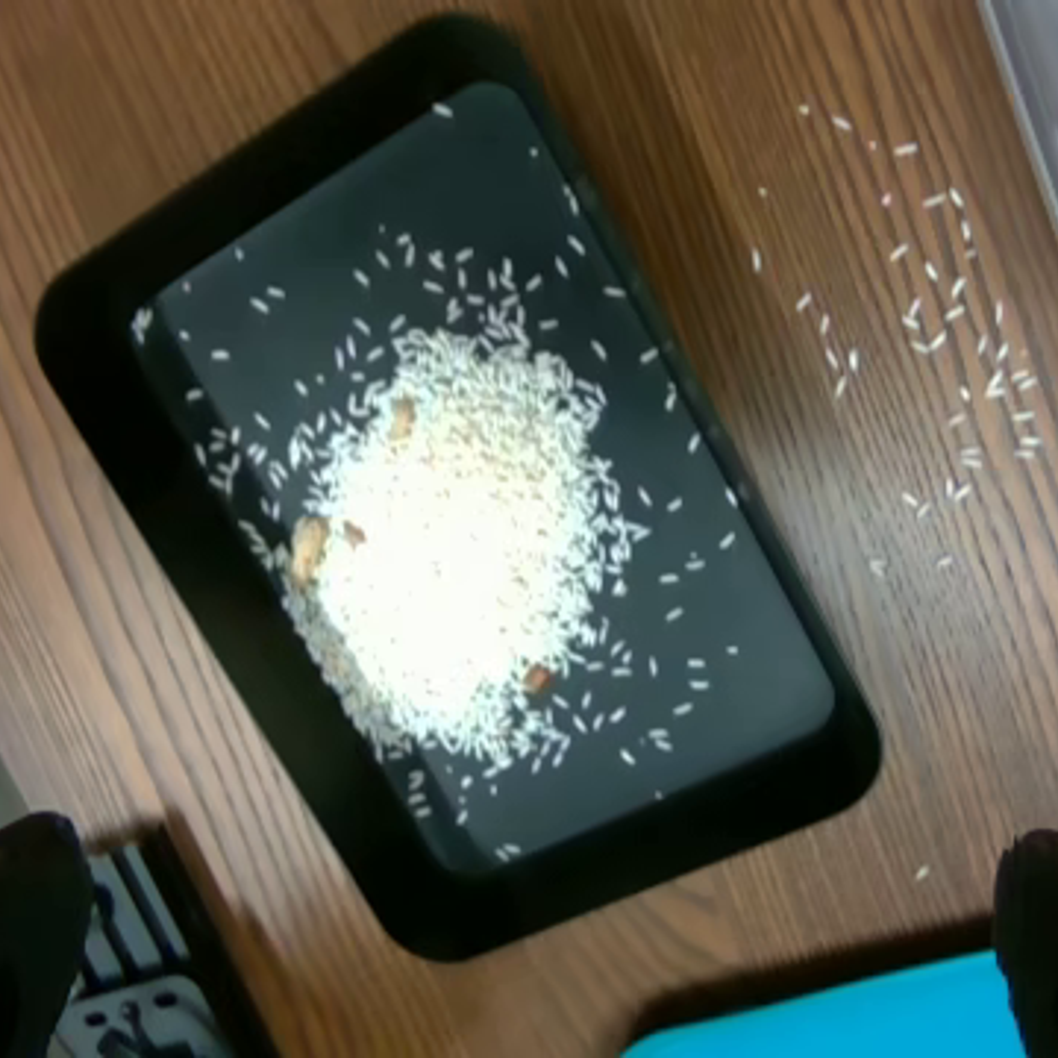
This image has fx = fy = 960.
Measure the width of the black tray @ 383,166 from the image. 7.6 inches
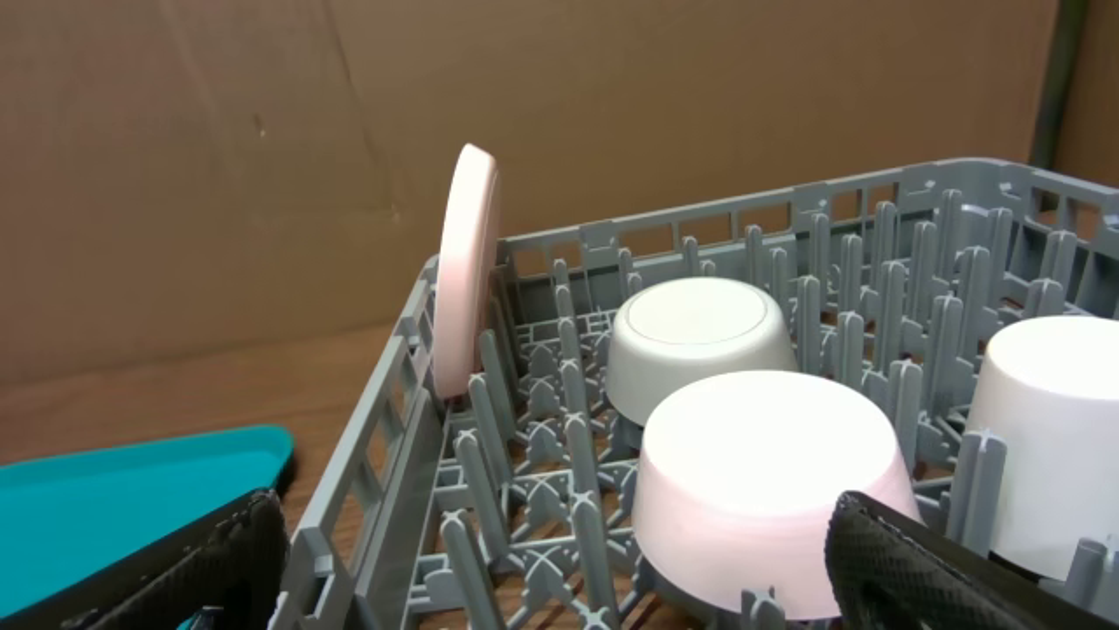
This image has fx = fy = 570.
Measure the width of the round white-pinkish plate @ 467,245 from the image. 1.2 inches
